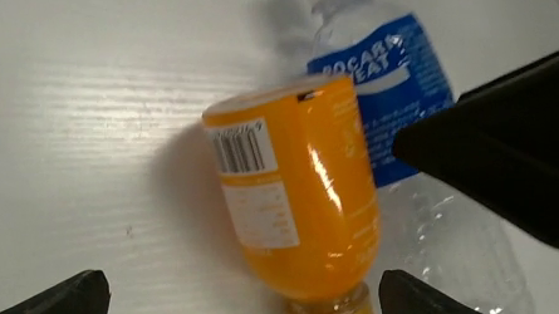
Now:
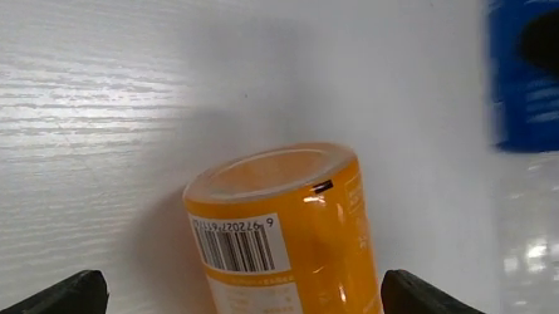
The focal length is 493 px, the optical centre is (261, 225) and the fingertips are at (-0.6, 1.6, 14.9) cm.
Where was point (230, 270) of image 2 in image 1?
[232, 172]
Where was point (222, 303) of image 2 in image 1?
[227, 206]
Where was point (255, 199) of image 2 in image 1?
[248, 106]
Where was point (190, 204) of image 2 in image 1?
[204, 119]
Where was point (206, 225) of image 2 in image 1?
[213, 133]
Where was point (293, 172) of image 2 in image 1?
[288, 88]
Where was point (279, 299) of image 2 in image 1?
[270, 197]
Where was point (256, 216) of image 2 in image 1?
[247, 121]
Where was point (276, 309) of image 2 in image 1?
[269, 207]
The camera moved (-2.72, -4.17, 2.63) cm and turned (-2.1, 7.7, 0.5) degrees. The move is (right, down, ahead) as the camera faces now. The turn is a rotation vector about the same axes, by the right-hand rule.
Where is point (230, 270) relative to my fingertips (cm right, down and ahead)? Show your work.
Same point in image 1: (232, 172)
Lens distortion: small
Without the rotation = (232, 172) rotated by (2.1, -7.7, -0.5) degrees = (164, 153)
Disparity in y = 153 - 270 = -117 px
Pixels from centre = 153 - 225 = -72 px
Depth = (focal length · move down - pixels from centre · move ahead) / disparity = (493 · (-4.17) - (-72) · 2.63) / (-117) = (-2055.81 - (-189.36)) / (-117) = -1866.45 / (-117) = 16.0 cm
Right of the camera = (x - centre x) · depth / focal length = (230 - 261) · 16.0 / 493 = -1.0 cm
Down from the camera = (y - centre y) · depth / focal length = (270 - 225) · 16.0 / 493 = 1.5 cm
From the fingertips = (right, down, depth) - fingertips = (-1.0, 1.5, 16.0) - (-0.6, 1.6, 14.9) = (-0.4, -0.1, 1.1) cm
If I closed now, would that point be between the fingertips? maybe
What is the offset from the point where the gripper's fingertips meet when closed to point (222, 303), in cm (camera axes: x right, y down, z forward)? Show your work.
Same point in image 1: (227, 206)
Lens distortion: small
Without the rotation = (227, 206) rotated by (2.1, -7.7, -0.5) degrees = (159, 188)
Disparity in y = 188 - 303 = -115 px
Pixels from centre = 188 - 225 = -37 px
Depth = (focal length · move down - pixels from centre · move ahead) / disparity = (493 · (-4.17) - (-37) · 2.63) / (-115) = (-2055.81 - (-97.31)) / (-115) = -1958.5 / (-115) = 17.0 cm
Right of the camera = (x - centre x) · depth / focal length = (222 - 261) · 17.0 / 493 = -1.3 cm
Down from the camera = (y - centre y) · depth / focal length = (303 - 225) · 17.0 / 493 = 2.7 cm
From the fingertips = (right, down, depth) - fingertips = (-1.3, 2.7, 17.0) - (-0.6, 1.6, 14.9) = (-0.7, 1.1, 2.1) cm
If I closed now, would that point be between the fingertips? no
